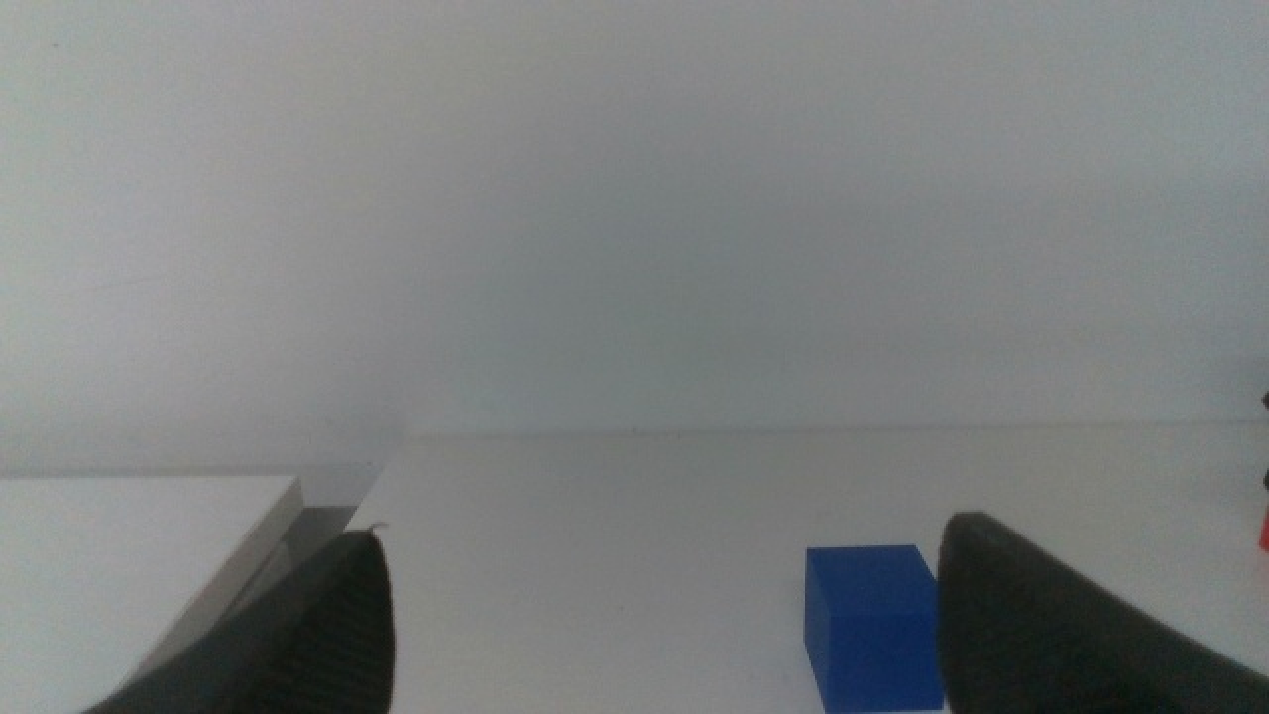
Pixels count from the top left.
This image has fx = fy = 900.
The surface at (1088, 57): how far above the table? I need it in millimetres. 252
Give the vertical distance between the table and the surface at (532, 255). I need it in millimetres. 135
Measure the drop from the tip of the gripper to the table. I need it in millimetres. 206
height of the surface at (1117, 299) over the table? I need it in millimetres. 94
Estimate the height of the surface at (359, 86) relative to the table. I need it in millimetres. 247
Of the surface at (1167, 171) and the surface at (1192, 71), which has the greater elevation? surface at (1192, 71)
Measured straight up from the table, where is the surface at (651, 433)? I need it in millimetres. 0
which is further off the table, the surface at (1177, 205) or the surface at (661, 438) surface at (1177, 205)
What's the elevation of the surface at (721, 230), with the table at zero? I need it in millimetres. 149
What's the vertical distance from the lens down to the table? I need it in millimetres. 276
